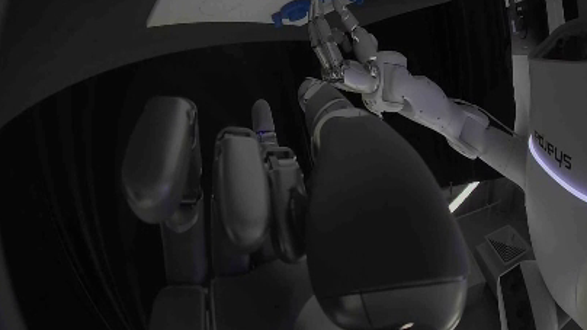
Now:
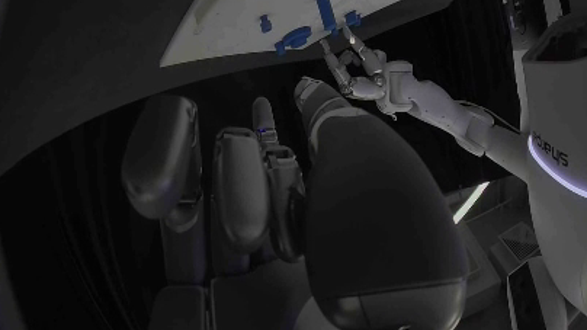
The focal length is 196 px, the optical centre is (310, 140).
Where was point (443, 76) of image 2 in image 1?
[441, 71]
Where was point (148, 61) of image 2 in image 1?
[135, 20]
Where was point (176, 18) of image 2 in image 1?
out of view
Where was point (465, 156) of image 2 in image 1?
[458, 158]
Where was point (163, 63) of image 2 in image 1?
[150, 22]
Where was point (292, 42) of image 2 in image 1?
[290, 15]
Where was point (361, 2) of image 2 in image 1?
out of view
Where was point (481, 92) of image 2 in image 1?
[478, 92]
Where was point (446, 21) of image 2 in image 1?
[448, 16]
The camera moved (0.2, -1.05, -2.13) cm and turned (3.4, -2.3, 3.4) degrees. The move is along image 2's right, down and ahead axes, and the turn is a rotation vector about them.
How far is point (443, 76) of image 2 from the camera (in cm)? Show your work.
Match in image 1: (441, 71)
Lens distortion: too large to triangulate
Depth: about 126.6 cm
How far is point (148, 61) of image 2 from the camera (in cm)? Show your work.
Match in image 1: (135, 20)
Lens distortion: too large to triangulate
Depth: about 19.7 cm
